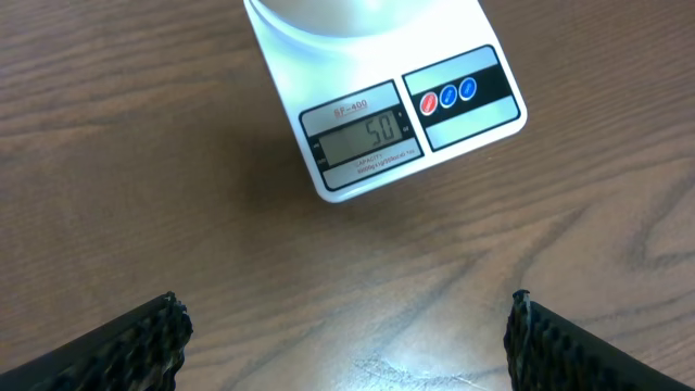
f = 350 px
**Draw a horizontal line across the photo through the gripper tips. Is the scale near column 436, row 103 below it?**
no

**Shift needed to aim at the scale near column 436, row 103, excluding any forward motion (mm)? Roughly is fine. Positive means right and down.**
58, -24

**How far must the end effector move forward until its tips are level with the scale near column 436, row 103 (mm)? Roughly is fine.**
167

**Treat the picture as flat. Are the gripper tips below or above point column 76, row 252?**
below

